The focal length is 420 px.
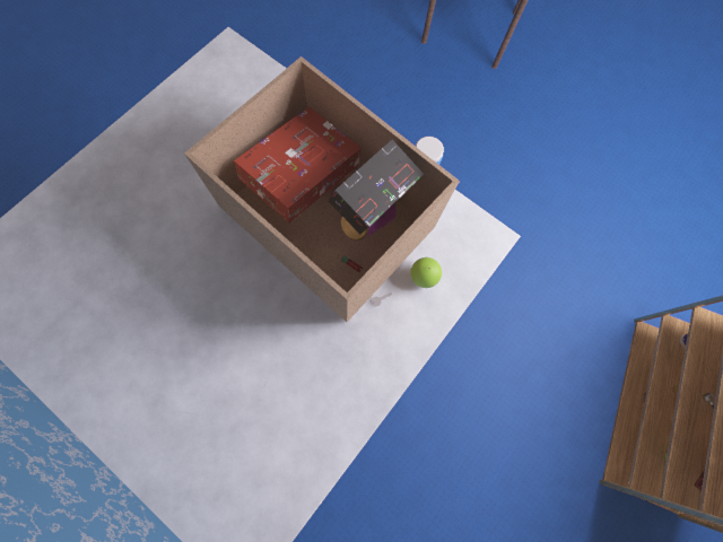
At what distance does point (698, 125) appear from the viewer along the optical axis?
2051 millimetres

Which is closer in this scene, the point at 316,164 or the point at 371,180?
the point at 371,180

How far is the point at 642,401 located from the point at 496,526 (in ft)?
2.48

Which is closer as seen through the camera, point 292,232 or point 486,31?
point 292,232

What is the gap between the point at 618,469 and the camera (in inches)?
61.98

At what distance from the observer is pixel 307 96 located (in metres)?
0.91

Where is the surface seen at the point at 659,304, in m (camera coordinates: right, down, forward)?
(1.268, 0.142, 1.780)

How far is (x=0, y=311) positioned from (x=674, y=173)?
254.6 centimetres

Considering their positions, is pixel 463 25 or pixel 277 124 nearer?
pixel 277 124

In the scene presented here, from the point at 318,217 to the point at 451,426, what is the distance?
1066mm

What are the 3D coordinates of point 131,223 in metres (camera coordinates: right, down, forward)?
(-0.519, -0.108, 0.944)

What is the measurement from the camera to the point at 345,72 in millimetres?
2062

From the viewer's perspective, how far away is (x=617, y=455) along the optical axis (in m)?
1.59

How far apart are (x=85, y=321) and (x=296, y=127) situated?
603 mm

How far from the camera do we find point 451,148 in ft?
6.43

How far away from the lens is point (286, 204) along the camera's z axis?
802 mm

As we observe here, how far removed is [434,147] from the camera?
2.854 feet
